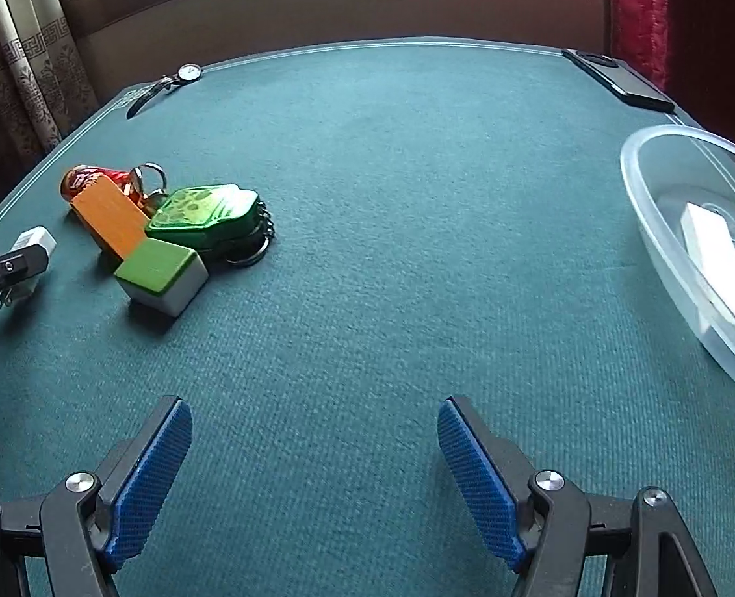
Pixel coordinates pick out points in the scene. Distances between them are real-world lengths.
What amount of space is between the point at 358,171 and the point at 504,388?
0.503 ft

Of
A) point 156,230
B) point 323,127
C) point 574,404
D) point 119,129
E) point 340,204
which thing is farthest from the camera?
point 119,129

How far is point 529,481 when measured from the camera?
0.249 feet

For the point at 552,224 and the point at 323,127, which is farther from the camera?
the point at 323,127

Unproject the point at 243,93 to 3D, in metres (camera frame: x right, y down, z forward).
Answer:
(-0.121, -0.209, 0.356)

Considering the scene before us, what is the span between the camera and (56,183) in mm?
304

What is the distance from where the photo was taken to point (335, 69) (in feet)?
1.21

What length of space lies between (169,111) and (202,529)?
413 millimetres

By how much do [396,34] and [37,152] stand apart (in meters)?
0.78

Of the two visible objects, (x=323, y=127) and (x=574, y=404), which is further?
(x=323, y=127)

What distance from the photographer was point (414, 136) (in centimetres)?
25.5

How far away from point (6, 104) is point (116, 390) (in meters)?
0.86

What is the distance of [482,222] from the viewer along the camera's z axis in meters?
0.20

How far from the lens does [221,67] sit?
451mm

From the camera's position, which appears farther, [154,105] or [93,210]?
[154,105]

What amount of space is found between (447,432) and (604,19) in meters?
0.65

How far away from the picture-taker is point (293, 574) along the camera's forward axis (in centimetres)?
10.3

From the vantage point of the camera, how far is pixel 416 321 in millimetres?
161

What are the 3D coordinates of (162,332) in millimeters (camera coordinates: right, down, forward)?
(-94, 16, 167)

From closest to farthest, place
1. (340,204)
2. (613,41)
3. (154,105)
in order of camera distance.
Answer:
(340,204) < (154,105) < (613,41)

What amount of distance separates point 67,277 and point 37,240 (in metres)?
0.03

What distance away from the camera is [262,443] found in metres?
0.13

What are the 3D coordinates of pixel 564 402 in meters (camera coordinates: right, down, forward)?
(0.074, 0.038, 0.132)
